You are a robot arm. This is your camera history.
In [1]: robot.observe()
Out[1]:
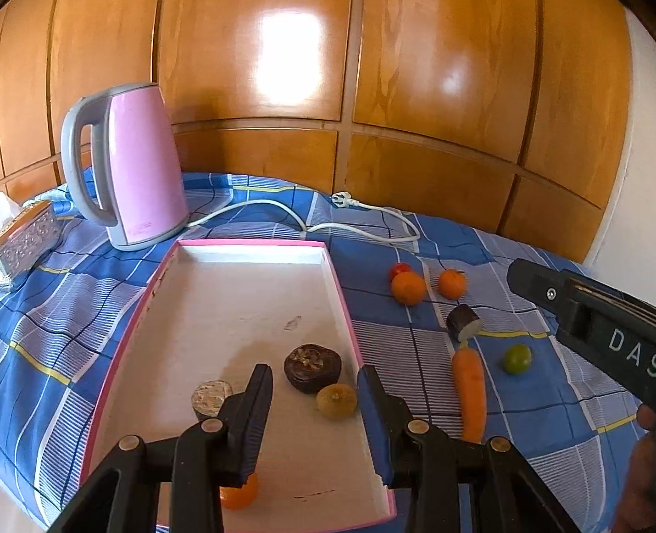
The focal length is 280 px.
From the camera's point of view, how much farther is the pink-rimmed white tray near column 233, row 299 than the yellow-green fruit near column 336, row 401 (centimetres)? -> 10.2 cm
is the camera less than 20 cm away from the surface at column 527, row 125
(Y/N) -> N
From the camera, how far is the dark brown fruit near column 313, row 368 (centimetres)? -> 18.9 cm
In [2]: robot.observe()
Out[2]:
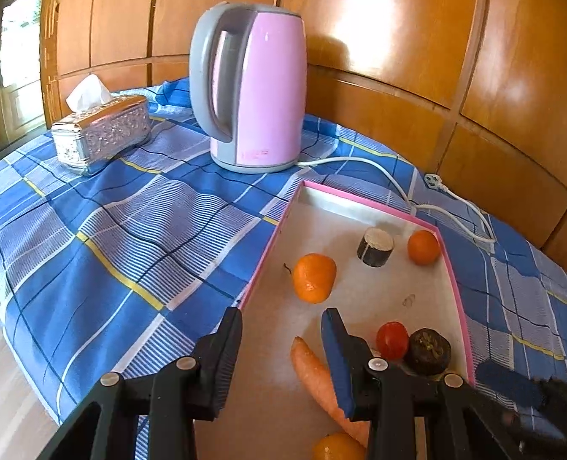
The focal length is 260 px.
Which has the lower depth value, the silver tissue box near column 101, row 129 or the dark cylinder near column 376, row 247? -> The dark cylinder
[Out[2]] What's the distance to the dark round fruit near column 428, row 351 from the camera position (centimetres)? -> 15.9 cm
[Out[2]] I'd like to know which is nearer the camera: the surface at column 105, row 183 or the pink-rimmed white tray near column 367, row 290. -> The pink-rimmed white tray near column 367, row 290
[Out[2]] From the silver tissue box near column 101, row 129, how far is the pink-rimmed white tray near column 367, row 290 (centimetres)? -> 43.1 cm
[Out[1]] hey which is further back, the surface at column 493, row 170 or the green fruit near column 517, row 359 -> The surface at column 493, row 170
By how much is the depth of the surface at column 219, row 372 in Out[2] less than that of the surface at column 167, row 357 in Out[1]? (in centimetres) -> 12.5 cm
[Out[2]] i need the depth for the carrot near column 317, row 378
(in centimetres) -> 13.5 cm
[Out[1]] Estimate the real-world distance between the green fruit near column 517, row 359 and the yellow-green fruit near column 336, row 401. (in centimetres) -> 19.0 cm
